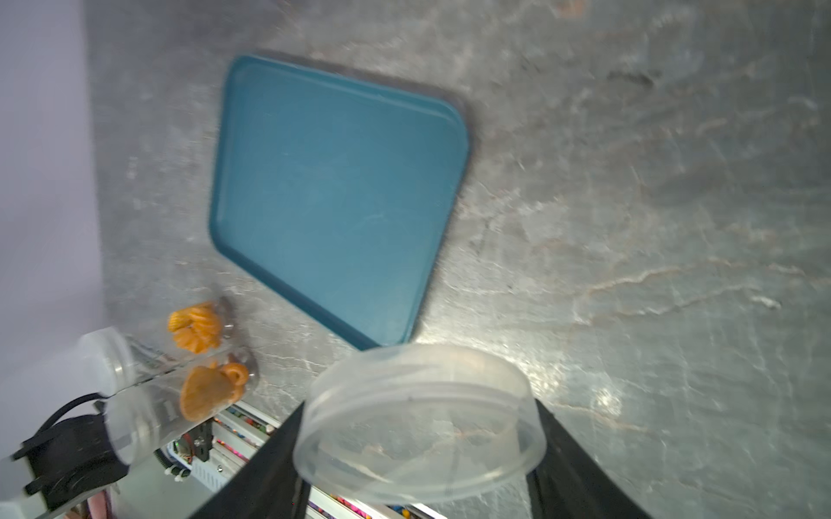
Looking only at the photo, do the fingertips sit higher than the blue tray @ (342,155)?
no
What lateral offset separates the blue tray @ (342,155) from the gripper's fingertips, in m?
left 0.08 m
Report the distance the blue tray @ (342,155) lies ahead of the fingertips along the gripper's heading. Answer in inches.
approximately 9 in
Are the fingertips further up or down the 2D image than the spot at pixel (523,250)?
down
